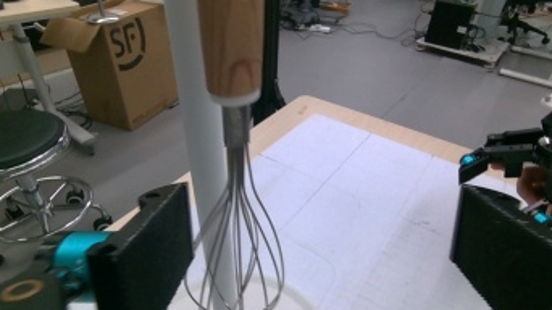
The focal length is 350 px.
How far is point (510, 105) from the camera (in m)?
2.396
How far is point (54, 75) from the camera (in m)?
2.252
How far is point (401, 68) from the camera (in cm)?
277.3
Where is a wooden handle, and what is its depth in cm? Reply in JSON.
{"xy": [228, 42], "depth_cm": 11.1}
